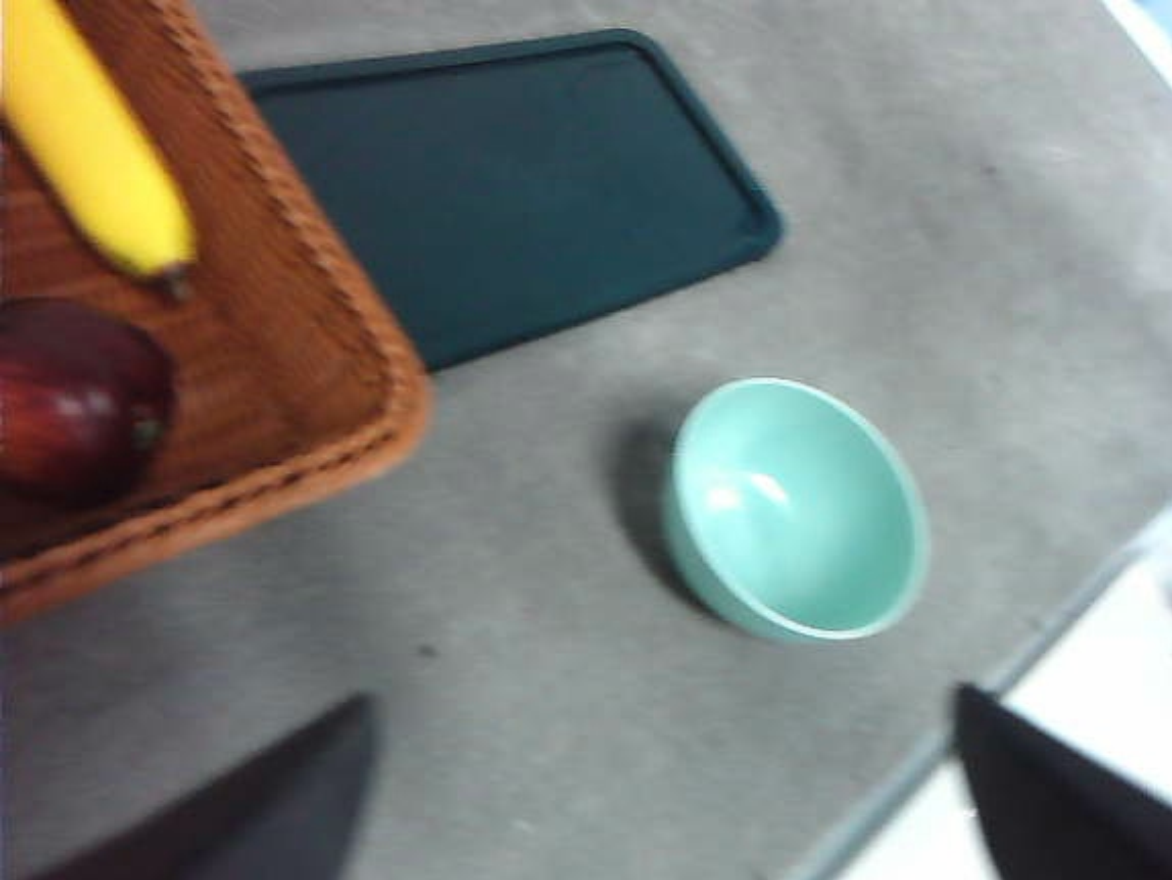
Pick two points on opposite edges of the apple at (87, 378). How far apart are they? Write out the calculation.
Physical span ≈ 6.2 cm
Opposite edges: (87, 307), (87, 505)
Apparent span = 505 − 307 = 198 px
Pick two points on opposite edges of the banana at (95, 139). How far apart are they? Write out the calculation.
Physical span ≈ 3.7 cm
Opposite edges: (43, 175), (133, 115)
Apparent span = √((133 − 43)² + (175 − 115)²) = 108 px
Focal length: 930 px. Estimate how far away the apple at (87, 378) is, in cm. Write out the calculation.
Depth = focal length × physical span ÷ apparent span = 930 × 6.2 ÷ 198 = 29.1 cm
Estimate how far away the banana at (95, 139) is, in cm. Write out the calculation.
Depth = focal length × physical span ÷ apparent span = 930 × 3.7 ÷ 108 = 31.9 cm
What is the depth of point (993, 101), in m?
0.723
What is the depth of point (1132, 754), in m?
0.482
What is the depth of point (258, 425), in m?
0.352
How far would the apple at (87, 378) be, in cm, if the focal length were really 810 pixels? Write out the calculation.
Depth = focal length × physical span ÷ apparent span = 810 × 6.2 ÷ 198 = 25.4 cm
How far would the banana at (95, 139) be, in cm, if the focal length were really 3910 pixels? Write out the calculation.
Depth = focal length × physical span ÷ apparent span = 3910 × 3.7 ÷ 108 = 134.0 cm
